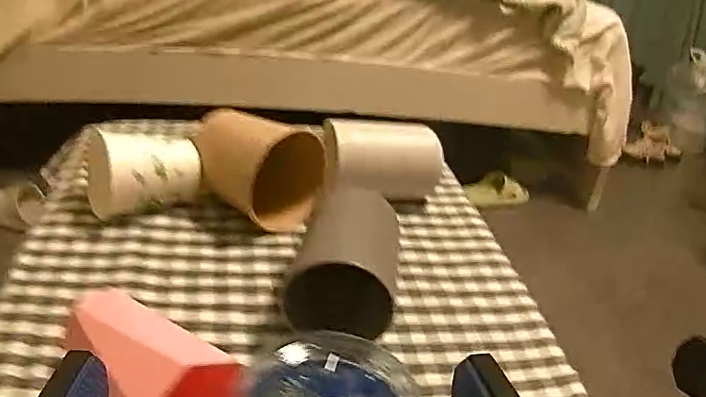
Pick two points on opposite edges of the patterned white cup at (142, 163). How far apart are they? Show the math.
Actual size ≈ 6.2 cm
Opposite edges: (140, 135), (146, 212)
Size in pixels = √((146 − 140)² + (212 − 135)²) = 77 px
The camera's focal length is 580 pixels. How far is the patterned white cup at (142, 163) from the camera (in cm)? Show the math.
Depth = focal length × actual size ÷ size in pixels = 580 × 6.2 ÷ 77 = 46.7 cm
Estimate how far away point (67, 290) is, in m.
0.39
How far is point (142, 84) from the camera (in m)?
1.34
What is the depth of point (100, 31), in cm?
129.4
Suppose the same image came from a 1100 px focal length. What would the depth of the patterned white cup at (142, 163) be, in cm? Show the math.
Depth = focal length × actual size ÷ size in pixels = 1100 × 6.2 ÷ 77 = 88.6 cm
